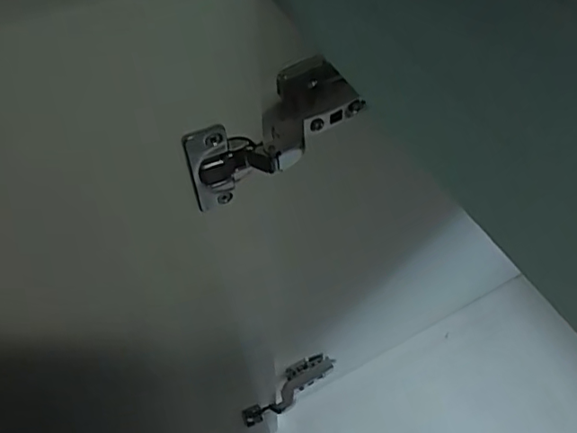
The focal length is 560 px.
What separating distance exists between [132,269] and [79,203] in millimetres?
100

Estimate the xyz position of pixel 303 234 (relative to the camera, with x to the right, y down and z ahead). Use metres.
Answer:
(0.010, 0.012, 0.396)

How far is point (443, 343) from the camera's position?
84.0 centimetres

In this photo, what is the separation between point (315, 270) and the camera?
44.2cm

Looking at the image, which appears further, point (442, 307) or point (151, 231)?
point (442, 307)

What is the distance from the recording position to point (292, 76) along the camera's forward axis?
1.020 feet

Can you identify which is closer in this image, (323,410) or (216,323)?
(216,323)

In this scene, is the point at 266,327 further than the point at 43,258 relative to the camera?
Yes

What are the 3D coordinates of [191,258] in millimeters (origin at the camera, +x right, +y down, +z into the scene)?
(-63, 27, 368)

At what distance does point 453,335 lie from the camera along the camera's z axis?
84.7 centimetres

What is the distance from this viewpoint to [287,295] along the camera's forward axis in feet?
1.489

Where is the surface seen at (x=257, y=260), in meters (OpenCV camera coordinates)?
(-0.022, 0.032, 0.402)

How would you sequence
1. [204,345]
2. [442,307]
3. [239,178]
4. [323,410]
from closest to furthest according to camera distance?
[239,178], [204,345], [323,410], [442,307]

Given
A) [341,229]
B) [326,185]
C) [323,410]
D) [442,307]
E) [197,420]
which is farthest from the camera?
[442,307]

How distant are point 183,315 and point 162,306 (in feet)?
0.078

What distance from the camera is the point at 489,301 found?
0.870m

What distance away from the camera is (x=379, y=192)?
38.9 centimetres

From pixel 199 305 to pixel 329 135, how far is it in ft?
0.571

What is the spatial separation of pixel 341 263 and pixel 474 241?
0.467 m

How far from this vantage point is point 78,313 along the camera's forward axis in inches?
15.36

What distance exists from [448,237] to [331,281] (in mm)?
424

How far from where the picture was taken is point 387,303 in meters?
0.841

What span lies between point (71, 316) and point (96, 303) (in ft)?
0.077
